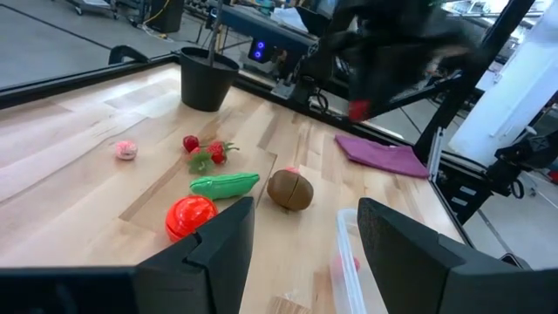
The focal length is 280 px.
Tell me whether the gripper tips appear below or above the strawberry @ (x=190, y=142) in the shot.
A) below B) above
A)
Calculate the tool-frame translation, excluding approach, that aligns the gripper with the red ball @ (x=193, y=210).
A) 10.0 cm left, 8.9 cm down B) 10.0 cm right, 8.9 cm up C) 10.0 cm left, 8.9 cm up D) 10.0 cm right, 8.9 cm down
A)
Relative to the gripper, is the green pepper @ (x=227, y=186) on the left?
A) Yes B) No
A)
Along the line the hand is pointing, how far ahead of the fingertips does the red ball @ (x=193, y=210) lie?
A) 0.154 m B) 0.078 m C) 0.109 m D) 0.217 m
A)
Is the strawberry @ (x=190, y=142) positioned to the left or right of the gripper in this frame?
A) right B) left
B)
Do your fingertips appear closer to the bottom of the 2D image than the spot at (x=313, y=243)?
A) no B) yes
A)
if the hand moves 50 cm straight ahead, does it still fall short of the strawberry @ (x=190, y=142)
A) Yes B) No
B)
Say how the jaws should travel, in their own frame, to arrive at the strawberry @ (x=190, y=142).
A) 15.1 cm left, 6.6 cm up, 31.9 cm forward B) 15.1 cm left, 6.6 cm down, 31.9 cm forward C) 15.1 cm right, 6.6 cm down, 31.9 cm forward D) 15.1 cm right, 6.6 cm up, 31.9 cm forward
B)
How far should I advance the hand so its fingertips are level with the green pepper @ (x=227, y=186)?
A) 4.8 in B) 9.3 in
B)
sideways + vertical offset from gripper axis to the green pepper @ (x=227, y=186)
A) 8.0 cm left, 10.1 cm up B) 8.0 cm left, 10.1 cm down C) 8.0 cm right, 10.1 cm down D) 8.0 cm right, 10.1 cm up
B)
